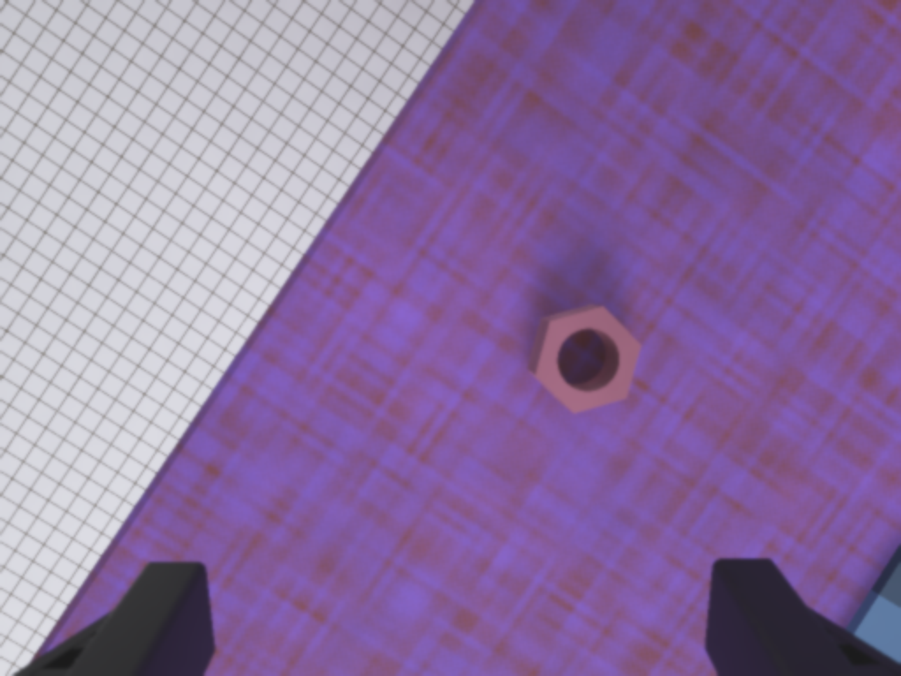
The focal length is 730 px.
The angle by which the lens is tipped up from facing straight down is 6 deg.
